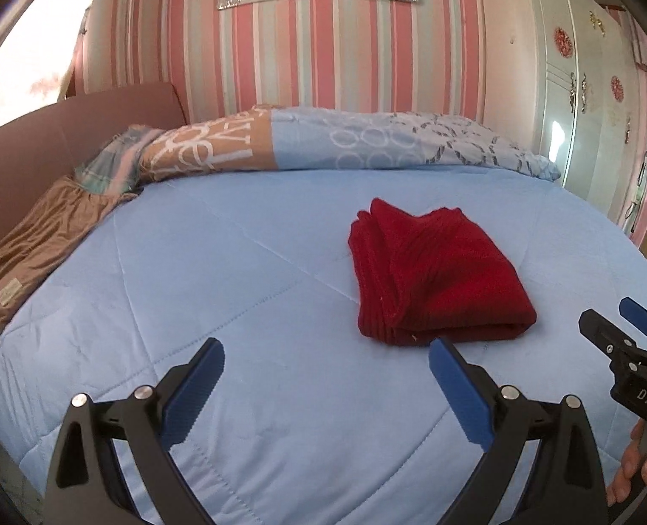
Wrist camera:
More than 8.3 in between the camera and the light blue quilt at (240, 281)? Format: JSON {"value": true}
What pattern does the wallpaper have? Vertical stripes
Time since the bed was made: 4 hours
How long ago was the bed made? The bed was made 4 hours ago.
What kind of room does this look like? It looks like a bedroom, with a large bed in it.
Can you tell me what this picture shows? A folded red knitted item lies on a bed with a light blue cover, with black and blue gripper jaws in the foreground and a bunched-up patterned cover along the far edge.
